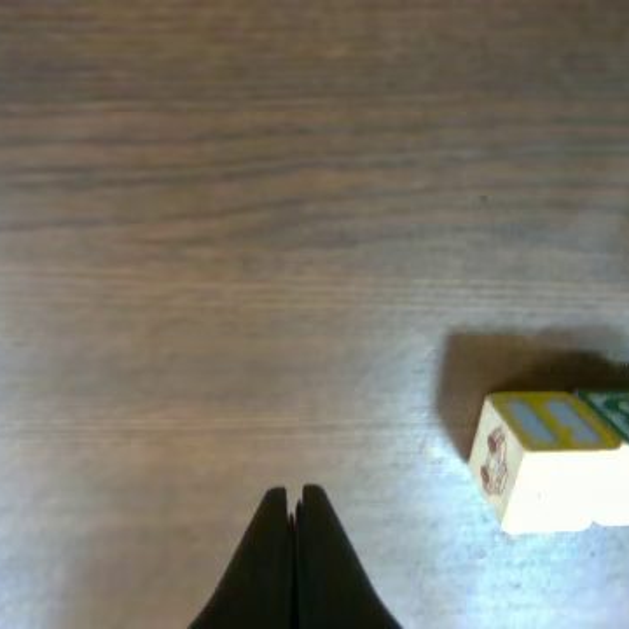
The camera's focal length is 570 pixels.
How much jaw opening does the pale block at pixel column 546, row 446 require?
4.1 centimeters

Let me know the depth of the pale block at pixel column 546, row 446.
16.0 centimeters

